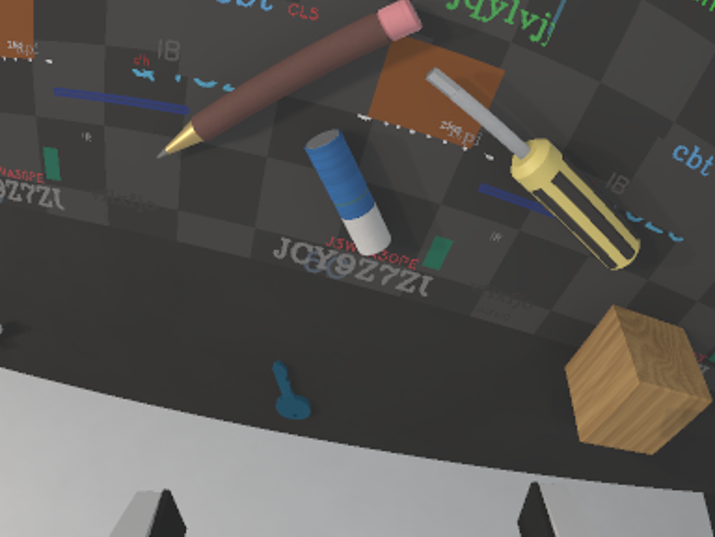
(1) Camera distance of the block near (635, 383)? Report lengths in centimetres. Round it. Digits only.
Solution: 19
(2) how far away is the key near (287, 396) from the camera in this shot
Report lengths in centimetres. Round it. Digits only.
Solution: 29
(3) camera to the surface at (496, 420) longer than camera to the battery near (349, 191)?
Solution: Yes.
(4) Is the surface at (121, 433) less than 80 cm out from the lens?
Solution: Yes.
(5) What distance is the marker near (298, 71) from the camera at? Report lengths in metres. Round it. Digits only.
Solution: 0.16
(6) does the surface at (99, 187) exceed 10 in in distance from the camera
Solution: No.
